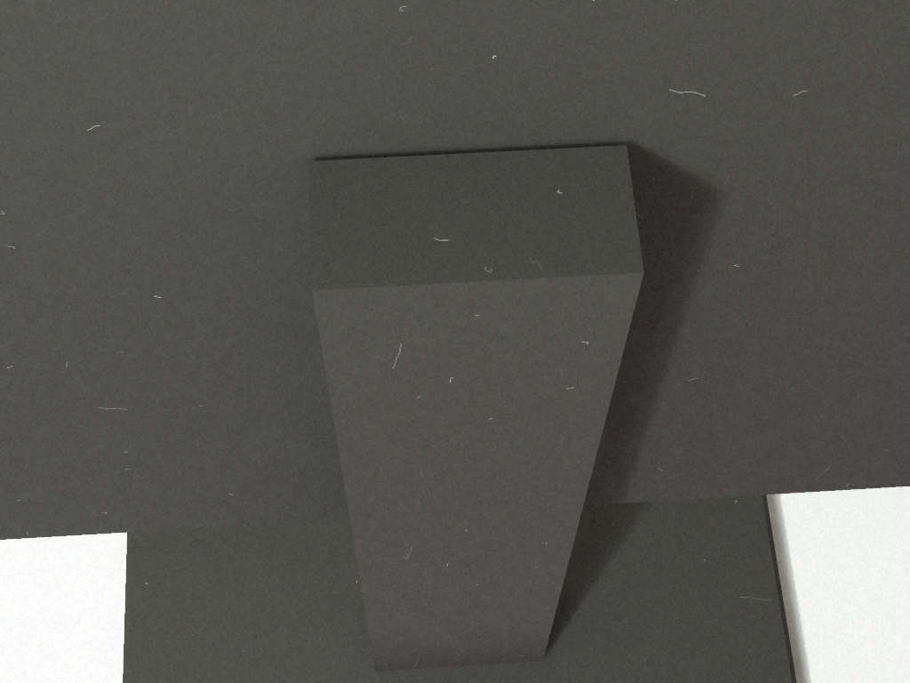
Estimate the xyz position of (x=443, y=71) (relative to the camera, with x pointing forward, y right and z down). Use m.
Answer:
(0.240, -0.002, -0.043)

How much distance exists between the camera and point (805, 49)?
241 mm

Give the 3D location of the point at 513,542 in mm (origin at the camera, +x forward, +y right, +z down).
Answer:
(377, 15, 50)

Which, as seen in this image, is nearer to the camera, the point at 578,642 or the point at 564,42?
the point at 564,42

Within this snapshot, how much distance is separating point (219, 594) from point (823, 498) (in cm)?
21.2

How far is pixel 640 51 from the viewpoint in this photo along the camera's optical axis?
0.239 m

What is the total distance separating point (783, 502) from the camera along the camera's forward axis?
1.733ft

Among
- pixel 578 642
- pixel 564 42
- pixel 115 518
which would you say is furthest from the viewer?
pixel 578 642

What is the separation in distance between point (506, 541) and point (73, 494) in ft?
0.385

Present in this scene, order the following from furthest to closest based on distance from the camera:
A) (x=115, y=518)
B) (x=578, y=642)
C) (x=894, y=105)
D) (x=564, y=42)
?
(x=578, y=642)
(x=115, y=518)
(x=894, y=105)
(x=564, y=42)

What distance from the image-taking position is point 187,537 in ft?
1.675

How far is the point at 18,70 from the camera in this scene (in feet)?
0.763

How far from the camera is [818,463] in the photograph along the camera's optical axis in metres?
0.417

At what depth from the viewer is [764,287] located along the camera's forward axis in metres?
0.317

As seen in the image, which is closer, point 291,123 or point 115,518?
point 291,123

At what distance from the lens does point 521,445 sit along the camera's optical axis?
31.7 cm

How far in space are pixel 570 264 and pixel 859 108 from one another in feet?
0.188

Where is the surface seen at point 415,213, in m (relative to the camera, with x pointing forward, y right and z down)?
(0.254, -0.007, -0.022)

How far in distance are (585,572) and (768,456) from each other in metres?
0.115

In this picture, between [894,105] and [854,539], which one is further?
[854,539]

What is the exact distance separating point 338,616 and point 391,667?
0.084 ft

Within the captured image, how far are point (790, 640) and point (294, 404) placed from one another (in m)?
0.230

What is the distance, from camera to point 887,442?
406mm
